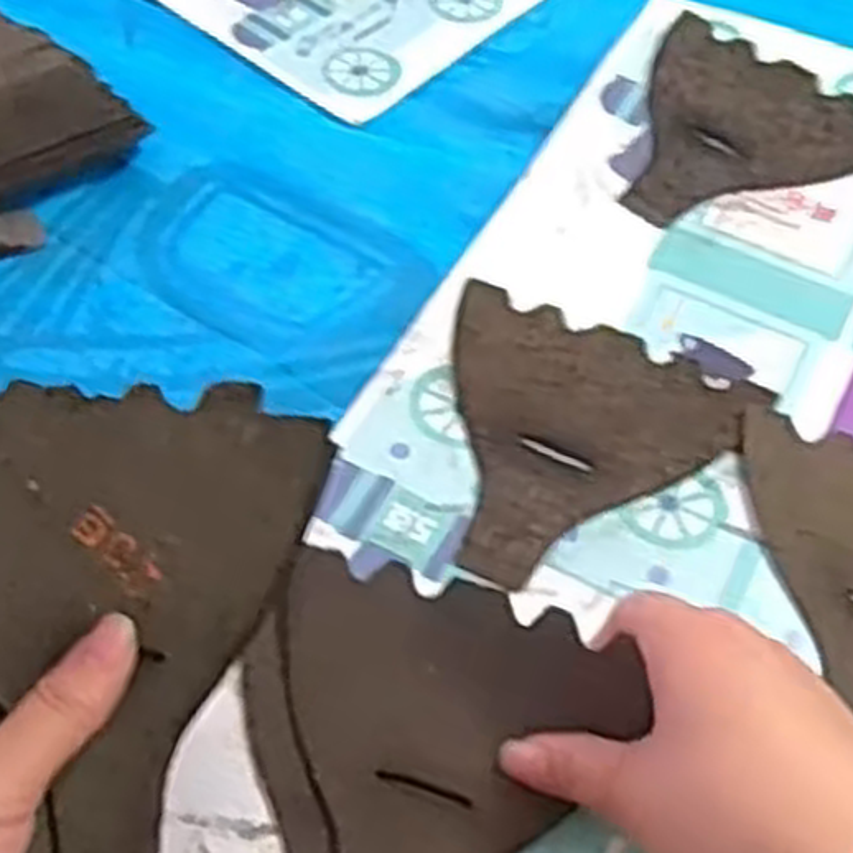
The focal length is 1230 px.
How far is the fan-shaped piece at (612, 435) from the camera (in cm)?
45.9
